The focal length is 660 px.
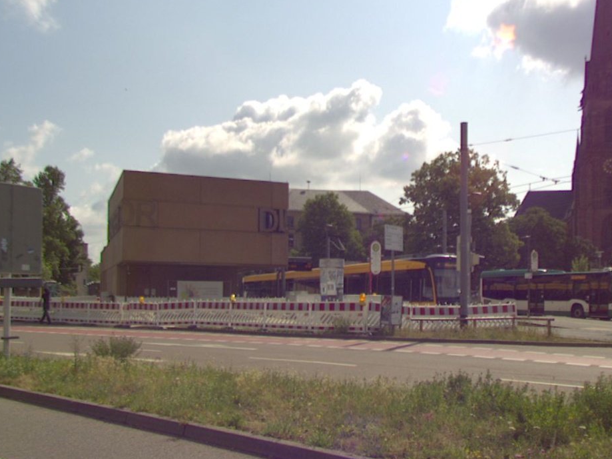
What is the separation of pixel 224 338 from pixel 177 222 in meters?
16.1

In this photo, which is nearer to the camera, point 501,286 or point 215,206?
point 215,206

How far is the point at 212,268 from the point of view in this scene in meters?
40.2

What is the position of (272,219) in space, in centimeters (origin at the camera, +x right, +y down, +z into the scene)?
(-186, -53, 3809)

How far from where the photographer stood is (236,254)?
122ft

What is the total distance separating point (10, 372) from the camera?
10.2 meters

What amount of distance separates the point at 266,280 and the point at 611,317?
2841 cm

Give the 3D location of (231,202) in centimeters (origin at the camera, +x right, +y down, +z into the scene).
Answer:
(-410, -143, 3730)

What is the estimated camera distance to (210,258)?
36.6m

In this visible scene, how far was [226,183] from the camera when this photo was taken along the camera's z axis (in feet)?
123

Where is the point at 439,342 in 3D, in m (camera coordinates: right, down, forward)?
(3.82, 3.13, 18.64)

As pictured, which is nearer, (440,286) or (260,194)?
(440,286)

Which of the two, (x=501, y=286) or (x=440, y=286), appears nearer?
(x=440, y=286)

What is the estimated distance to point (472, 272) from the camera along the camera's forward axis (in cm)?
2546

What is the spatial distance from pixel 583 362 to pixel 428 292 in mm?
18752

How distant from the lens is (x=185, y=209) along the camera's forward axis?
36.4m

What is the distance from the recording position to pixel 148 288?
1534 inches

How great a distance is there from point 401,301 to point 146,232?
19.0 m

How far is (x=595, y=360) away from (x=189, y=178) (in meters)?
26.3

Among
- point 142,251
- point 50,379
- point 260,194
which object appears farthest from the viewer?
point 260,194

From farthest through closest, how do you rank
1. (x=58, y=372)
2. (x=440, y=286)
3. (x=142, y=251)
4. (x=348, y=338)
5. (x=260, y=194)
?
(x=260, y=194)
(x=142, y=251)
(x=440, y=286)
(x=348, y=338)
(x=58, y=372)

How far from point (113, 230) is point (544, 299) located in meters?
26.9

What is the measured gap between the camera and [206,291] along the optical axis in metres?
37.1
